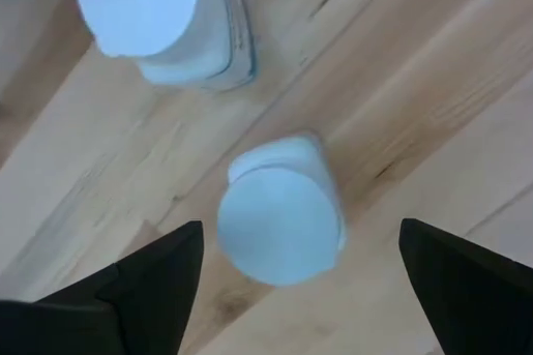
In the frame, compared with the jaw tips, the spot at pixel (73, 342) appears lower.
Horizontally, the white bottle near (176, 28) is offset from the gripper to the left.
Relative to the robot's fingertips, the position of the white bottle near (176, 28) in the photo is higher.
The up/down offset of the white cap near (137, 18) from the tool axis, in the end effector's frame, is 66 mm up.
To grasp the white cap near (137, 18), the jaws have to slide left.
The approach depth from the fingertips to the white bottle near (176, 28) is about 12 mm.
